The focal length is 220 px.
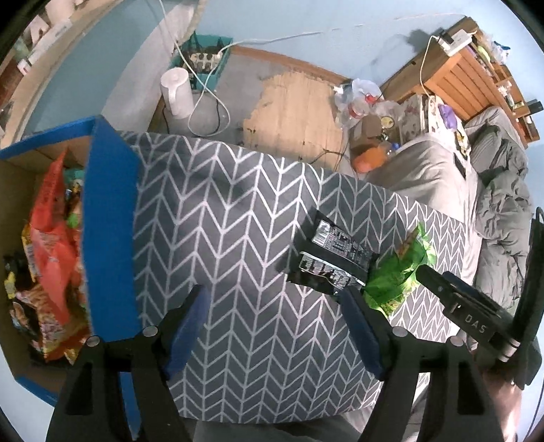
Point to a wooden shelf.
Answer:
(466, 63)

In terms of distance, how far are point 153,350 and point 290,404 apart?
0.956 feet

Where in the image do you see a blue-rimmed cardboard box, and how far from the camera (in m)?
[110, 219], 0.155 m

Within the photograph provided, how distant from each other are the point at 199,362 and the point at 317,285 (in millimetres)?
176

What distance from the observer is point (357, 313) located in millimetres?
86

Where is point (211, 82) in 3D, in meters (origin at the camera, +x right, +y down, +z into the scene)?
(-0.302, -0.689, 0.884)

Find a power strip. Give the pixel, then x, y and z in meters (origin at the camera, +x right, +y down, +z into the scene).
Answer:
(205, 60), at (-0.348, -0.843, 0.861)

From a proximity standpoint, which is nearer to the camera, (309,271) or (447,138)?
(309,271)

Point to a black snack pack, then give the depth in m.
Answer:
(332, 257), 0.234 m

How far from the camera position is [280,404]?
23.1 centimetres

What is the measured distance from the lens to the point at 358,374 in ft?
0.856

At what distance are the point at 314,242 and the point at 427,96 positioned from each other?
111.2 cm

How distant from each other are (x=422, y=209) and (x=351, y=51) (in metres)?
1.078

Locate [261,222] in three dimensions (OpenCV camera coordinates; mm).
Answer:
(-12, 2, 250)

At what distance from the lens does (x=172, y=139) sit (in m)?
0.233

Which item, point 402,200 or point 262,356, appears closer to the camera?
point 262,356

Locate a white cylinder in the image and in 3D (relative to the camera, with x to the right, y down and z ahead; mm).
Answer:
[177, 92], at (-378, -518, 692)

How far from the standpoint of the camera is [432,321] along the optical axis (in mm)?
304

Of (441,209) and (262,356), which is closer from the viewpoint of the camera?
(262,356)

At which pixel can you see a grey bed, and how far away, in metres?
[452, 176], 0.681 metres

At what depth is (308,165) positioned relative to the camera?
26.8 cm

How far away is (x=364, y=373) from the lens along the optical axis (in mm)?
264

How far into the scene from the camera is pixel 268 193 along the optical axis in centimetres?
25.4
